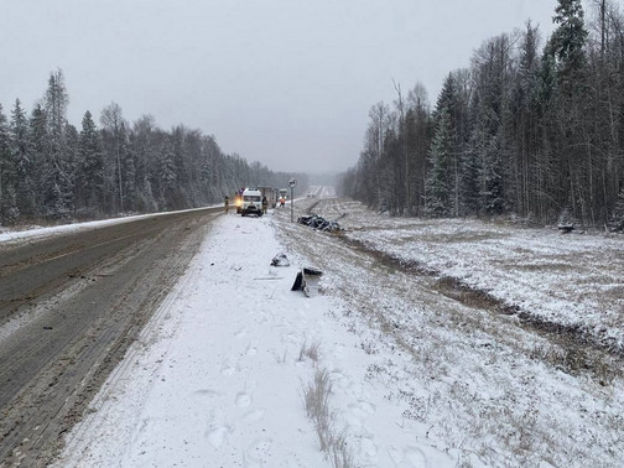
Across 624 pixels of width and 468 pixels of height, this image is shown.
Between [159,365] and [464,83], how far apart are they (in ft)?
245

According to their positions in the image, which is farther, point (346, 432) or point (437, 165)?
point (437, 165)

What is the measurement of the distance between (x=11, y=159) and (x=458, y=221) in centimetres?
5020

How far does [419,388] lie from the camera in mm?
6690

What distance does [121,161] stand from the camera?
66.7m

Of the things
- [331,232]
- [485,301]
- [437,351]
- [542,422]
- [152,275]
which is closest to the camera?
[542,422]

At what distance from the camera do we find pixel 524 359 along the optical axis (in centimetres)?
913

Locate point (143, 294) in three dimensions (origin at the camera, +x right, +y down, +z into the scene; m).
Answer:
(-3.83, 1.36, 9.22)

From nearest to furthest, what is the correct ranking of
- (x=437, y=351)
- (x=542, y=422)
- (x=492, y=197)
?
1. (x=542, y=422)
2. (x=437, y=351)
3. (x=492, y=197)

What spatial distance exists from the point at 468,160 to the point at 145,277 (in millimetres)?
48148

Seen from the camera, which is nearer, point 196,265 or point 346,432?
point 346,432

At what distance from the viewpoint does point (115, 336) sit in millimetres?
6592

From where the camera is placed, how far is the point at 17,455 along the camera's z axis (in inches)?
141

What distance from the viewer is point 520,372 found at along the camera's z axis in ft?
27.9

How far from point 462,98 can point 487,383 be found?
62.1 meters

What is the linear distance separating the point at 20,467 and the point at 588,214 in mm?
41826

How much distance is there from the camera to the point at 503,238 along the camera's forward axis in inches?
1104

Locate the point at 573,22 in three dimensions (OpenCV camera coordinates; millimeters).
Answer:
(22655, -18327, 37531)

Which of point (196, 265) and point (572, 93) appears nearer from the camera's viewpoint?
point (196, 265)

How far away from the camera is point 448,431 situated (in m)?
5.41

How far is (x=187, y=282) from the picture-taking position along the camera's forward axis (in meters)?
10.5

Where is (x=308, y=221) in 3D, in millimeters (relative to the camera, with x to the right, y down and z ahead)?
(-320, -1133, 36511)

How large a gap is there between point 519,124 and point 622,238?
774 inches
